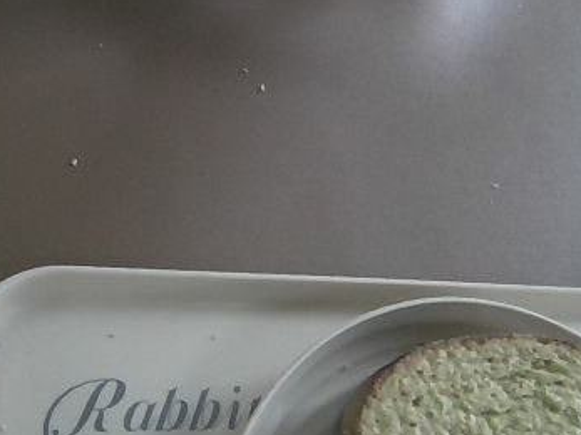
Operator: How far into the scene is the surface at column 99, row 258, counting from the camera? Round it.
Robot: About 27 cm.
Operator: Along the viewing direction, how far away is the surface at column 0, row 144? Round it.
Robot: About 28 cm.
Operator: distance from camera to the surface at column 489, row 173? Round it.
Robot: About 36 cm.
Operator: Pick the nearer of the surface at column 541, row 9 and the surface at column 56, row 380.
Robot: The surface at column 56, row 380.
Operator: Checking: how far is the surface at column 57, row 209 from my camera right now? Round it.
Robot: About 28 cm.
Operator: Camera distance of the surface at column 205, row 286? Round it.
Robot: About 27 cm.
